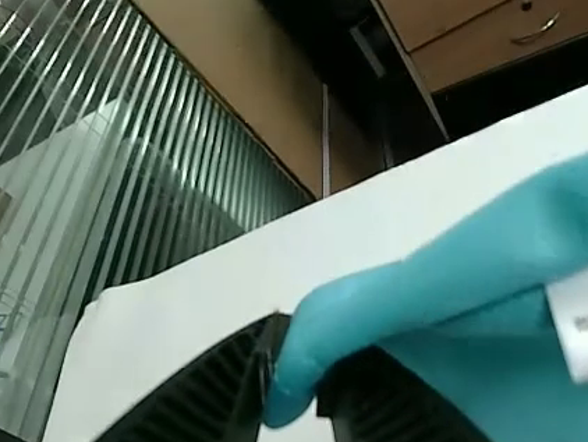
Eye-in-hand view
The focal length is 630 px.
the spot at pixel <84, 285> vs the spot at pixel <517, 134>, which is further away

spot at pixel <84, 285>

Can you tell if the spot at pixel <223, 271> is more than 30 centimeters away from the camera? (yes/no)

Yes

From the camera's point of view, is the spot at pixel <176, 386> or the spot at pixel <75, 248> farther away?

spot at pixel <75, 248>

